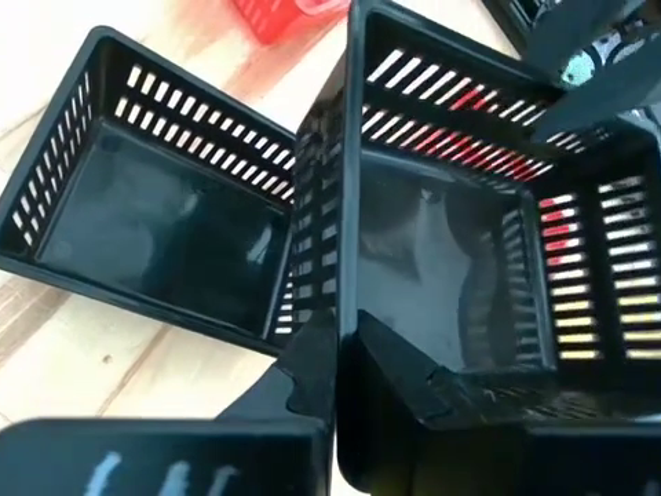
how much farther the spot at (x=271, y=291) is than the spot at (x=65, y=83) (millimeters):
92
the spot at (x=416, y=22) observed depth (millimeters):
133
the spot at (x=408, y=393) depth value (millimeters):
66
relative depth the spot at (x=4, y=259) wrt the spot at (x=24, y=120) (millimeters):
-60
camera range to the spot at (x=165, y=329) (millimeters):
221
